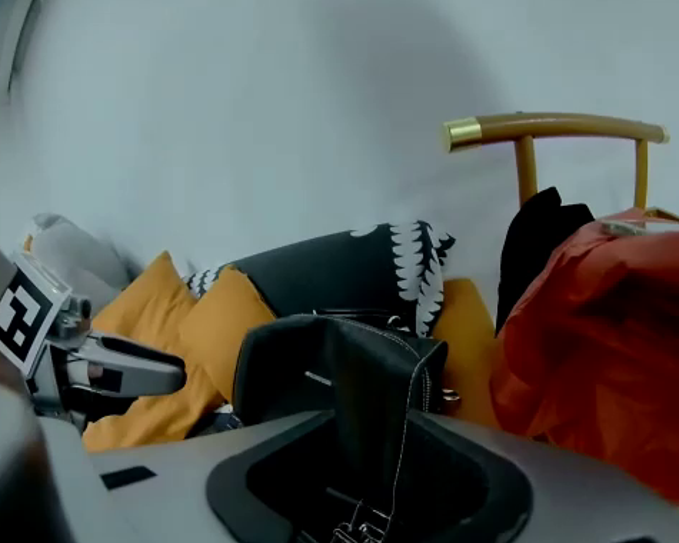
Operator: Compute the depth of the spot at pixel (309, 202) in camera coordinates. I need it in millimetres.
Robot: Estimated at 384 millimetres.
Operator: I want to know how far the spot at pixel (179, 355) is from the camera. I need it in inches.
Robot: 15.4 inches from the camera.
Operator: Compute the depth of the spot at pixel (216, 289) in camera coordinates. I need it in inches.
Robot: Its depth is about 15.5 inches.
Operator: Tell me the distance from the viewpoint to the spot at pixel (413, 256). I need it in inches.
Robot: 12.1 inches, roughly.
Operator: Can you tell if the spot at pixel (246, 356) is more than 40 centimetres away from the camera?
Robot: no
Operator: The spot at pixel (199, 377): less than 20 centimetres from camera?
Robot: no
